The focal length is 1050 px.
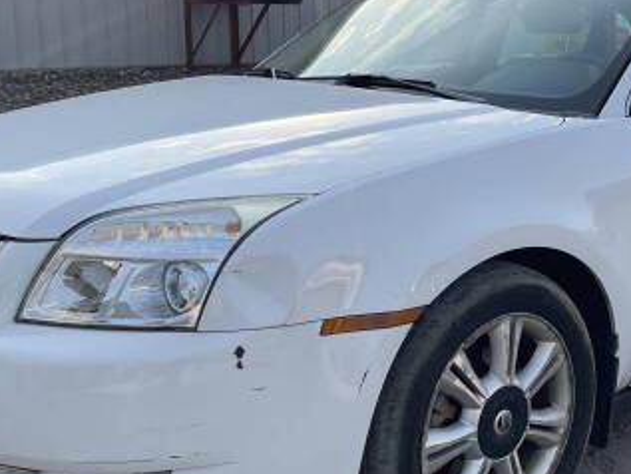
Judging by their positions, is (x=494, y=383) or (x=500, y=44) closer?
(x=494, y=383)

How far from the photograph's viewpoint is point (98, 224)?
2264mm

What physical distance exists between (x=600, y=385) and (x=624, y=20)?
1115mm

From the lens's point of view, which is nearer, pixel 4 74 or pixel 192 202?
pixel 192 202

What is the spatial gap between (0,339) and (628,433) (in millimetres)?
2119

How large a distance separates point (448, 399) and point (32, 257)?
100 centimetres

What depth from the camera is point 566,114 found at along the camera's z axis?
9.26 feet

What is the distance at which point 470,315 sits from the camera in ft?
7.91

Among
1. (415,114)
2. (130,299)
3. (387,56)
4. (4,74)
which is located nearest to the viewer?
(130,299)

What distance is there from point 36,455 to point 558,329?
1.28 metres

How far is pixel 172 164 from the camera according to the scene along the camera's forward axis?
8.15 feet

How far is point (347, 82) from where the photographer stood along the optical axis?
335 cm

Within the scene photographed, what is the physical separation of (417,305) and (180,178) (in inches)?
23.6

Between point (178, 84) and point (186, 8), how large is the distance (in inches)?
337

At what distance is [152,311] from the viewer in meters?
2.18

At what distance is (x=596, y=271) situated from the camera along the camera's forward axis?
2699 millimetres

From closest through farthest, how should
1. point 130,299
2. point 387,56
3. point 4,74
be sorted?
point 130,299 < point 387,56 < point 4,74

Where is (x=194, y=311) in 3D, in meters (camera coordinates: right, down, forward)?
(-0.24, 0.15, 2.15)

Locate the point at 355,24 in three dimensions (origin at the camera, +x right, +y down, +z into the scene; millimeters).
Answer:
(147, -781, 3856)

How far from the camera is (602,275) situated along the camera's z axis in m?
2.71

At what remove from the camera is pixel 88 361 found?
2.14 m

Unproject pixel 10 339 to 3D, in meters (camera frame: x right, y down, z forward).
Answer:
(-0.61, 0.21, 2.21)

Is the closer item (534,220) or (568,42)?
(534,220)
